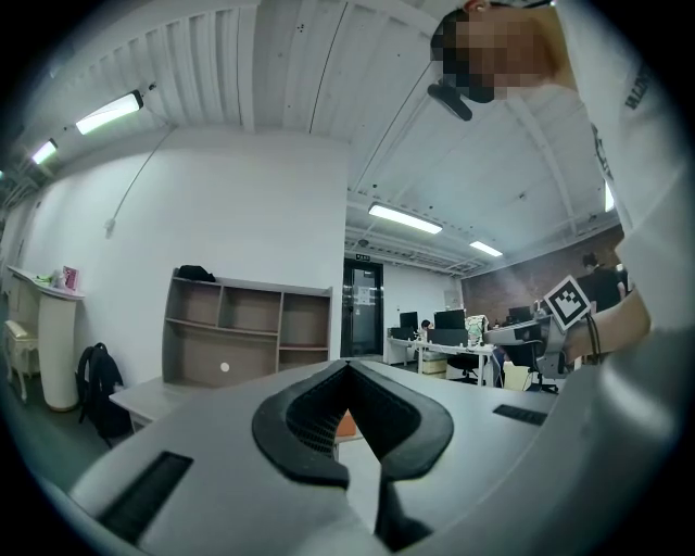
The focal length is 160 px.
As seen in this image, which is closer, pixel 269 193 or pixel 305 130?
pixel 269 193

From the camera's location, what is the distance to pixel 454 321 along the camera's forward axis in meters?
2.070

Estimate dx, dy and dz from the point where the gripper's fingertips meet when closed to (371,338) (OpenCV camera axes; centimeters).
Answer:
(62.6, 138.9, 358.9)

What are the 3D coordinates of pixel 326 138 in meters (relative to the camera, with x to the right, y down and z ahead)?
(-0.186, -1.377, 1.306)

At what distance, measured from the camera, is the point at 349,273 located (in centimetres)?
389.6

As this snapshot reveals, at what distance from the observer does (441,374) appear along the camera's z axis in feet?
7.706

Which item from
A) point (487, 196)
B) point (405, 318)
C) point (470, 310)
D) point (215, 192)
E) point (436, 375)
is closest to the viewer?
point (215, 192)

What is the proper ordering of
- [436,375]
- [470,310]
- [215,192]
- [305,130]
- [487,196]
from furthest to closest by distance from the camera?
[470,310], [436,375], [487,196], [305,130], [215,192]

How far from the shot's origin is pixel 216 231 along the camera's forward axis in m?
0.828

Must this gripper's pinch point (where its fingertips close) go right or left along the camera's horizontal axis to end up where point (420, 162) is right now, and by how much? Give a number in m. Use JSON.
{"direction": "right", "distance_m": 0.853}

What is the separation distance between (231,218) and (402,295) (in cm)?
388.8

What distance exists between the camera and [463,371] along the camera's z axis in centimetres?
203.4

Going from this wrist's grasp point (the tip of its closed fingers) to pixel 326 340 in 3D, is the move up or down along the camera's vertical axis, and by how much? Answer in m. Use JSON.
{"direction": "down", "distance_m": 0.287}

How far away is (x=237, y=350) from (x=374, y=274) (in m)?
3.628

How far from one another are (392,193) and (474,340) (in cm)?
227.0

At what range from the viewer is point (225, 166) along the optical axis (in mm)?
922

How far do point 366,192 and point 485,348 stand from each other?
255.6 centimetres

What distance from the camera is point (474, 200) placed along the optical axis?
190.9 cm

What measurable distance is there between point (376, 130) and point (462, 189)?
1.416 metres

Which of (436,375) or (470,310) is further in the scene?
(470,310)

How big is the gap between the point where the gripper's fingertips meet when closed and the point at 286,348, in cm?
73.3

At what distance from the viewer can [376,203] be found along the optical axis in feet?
5.756

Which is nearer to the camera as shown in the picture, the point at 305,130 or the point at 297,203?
the point at 297,203

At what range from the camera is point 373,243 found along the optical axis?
11.579ft

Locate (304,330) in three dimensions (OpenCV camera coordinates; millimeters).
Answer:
(-231, 301, 882)

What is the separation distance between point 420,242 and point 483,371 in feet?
8.411

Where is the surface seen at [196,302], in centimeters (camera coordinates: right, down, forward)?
(-82.7, 13.7, 70.8)
